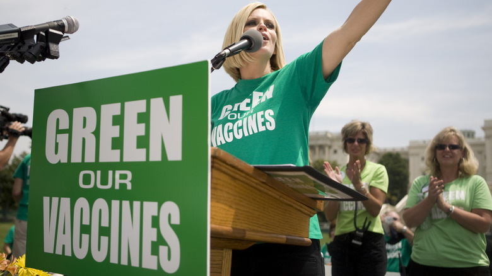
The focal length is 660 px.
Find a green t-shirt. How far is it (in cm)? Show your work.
Location: (273, 115)
Edges: (243, 160), (320, 45)
Apparent span = sqrt((320 - 243)**2 + (160 - 45)**2) = 138 px
Actual span ~ 44.3 cm
Depth = focal length * actual span / apparent span = 660 * 44.3 / 138 = 211.9 cm
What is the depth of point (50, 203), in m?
1.824
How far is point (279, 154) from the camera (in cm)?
204.0
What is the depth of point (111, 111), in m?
1.756
